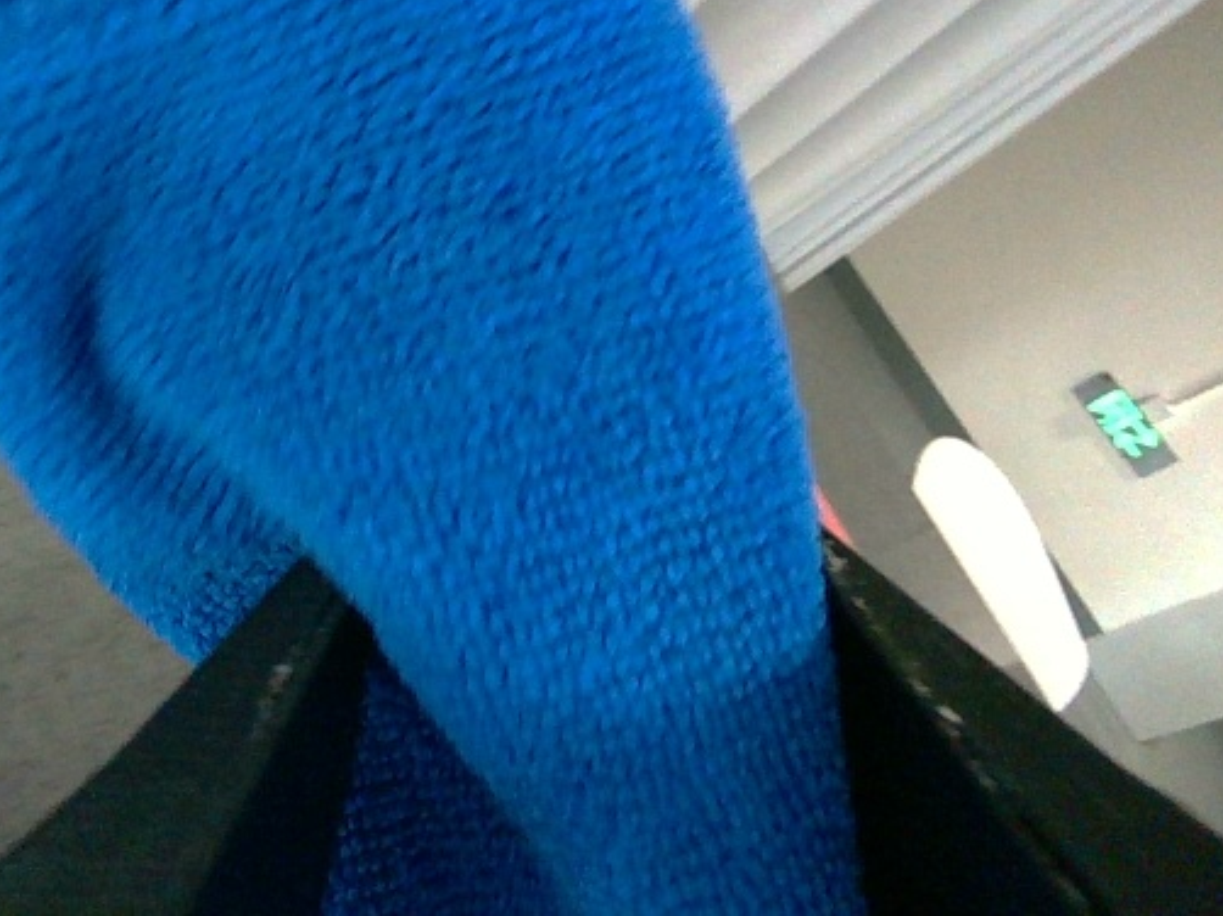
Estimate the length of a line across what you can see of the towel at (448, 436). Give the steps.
Real span ~ 6.6 cm
Endpoints: (99, 574), (772, 310)
Span in pixels = sqrt((772 - 99)**2 + (574 - 310)**2) = 723 px
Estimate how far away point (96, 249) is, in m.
0.081
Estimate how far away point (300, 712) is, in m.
0.070
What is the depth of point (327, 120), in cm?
7.6
